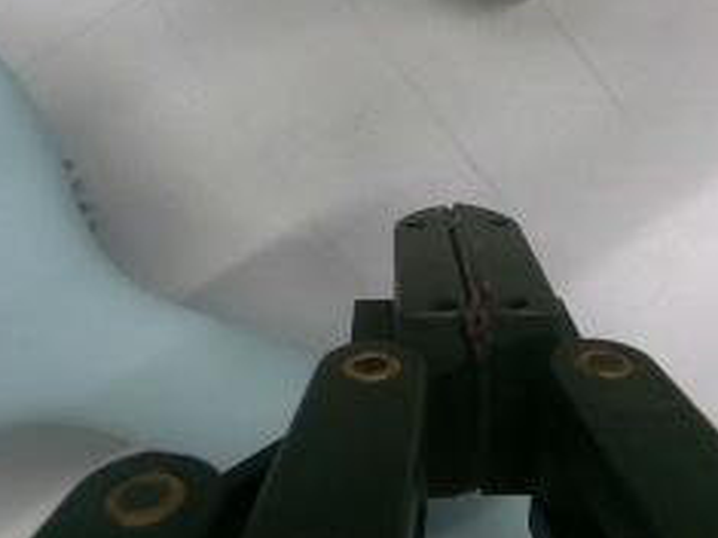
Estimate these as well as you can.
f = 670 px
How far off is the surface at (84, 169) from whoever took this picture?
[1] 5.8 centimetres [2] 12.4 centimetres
[2]
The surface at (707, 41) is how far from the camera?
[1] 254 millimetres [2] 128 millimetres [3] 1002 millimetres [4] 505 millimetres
[2]
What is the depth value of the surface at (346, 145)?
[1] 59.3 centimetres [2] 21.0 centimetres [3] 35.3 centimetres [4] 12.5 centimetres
[4]
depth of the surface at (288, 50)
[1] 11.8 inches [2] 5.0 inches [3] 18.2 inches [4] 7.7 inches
[2]
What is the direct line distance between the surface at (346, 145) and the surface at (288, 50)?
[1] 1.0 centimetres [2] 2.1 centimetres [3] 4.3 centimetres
[2]
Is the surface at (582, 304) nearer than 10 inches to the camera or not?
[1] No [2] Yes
[2]
